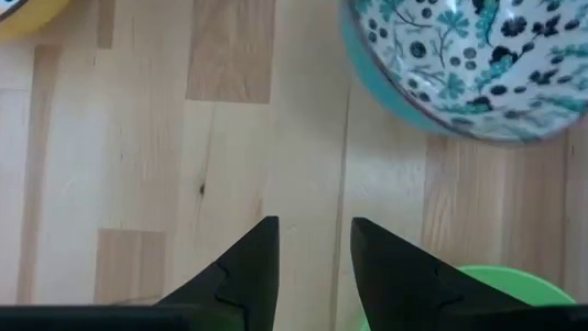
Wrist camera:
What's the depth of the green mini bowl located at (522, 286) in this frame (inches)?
6.3
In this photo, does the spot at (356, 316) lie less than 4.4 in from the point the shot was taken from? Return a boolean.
false
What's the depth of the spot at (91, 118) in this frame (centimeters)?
19.4
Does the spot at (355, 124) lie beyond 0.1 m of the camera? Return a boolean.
true
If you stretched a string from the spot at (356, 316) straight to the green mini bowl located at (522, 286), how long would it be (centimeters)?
8.1
